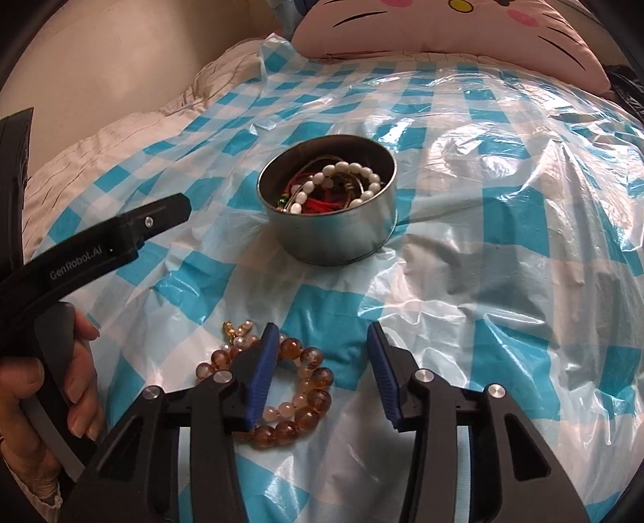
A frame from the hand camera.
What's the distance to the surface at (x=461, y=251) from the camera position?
approx. 14.0 cm
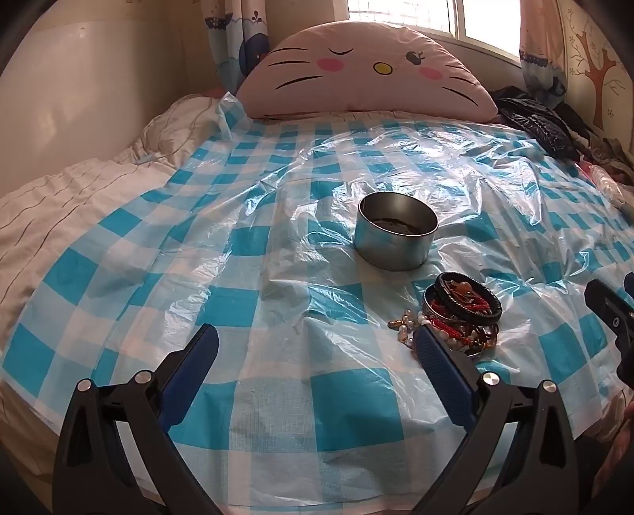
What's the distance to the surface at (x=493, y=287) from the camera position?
approx. 22.3 cm
